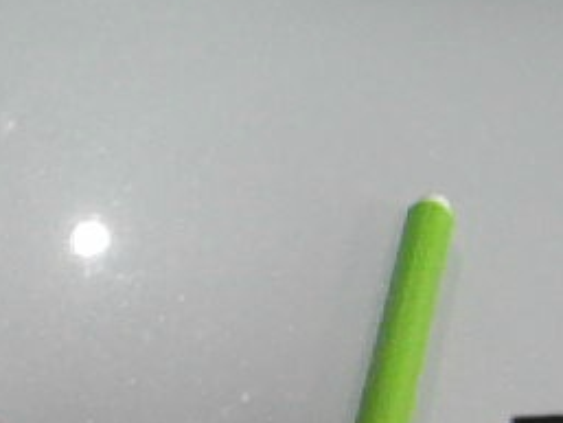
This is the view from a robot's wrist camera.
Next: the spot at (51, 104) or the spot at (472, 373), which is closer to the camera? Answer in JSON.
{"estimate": "spot at (472, 373)"}
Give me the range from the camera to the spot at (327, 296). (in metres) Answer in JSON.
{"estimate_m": 0.362}
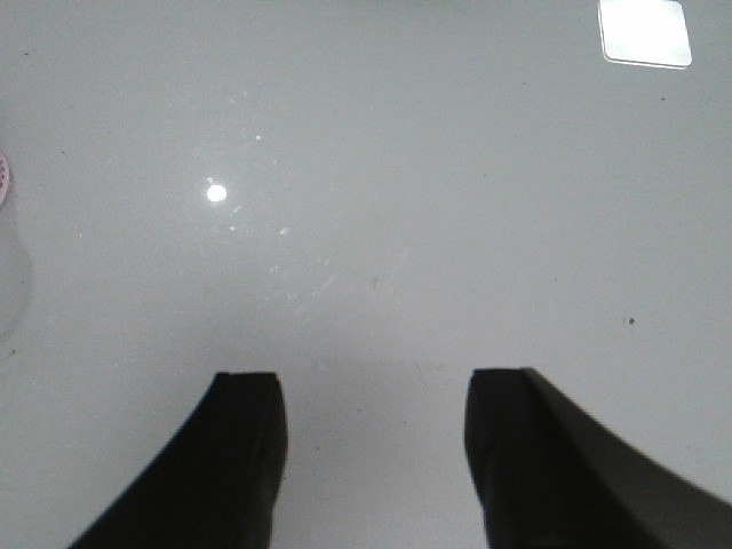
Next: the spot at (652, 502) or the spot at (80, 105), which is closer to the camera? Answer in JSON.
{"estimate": "spot at (652, 502)"}
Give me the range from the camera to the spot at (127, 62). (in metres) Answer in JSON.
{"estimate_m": 0.396}
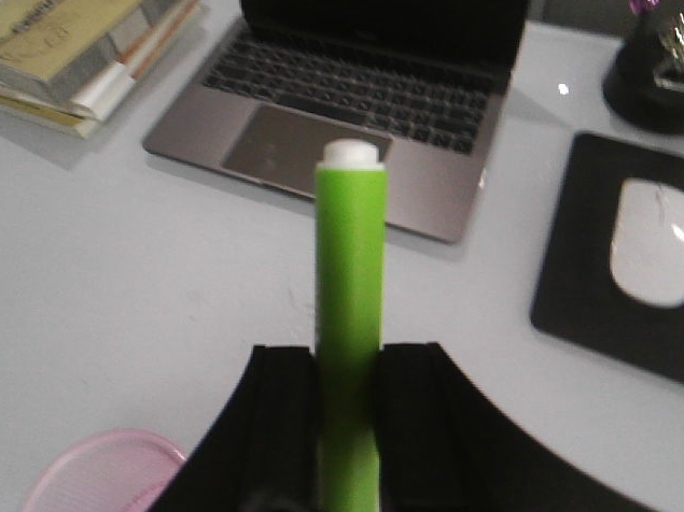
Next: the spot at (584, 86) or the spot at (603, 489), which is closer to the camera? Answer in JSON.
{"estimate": "spot at (603, 489)"}
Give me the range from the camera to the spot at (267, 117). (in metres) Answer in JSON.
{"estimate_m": 0.509}
